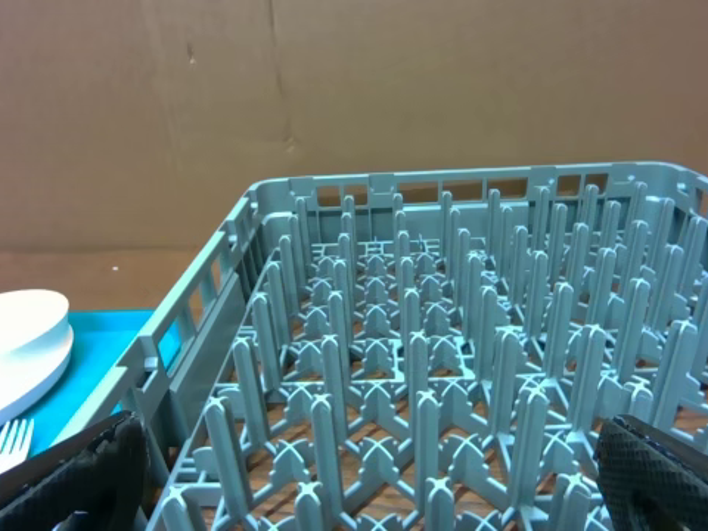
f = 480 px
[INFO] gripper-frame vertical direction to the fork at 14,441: down
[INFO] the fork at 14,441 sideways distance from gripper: 25.0 centimeters to the left
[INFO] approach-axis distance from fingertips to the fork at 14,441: 17.5 centimeters
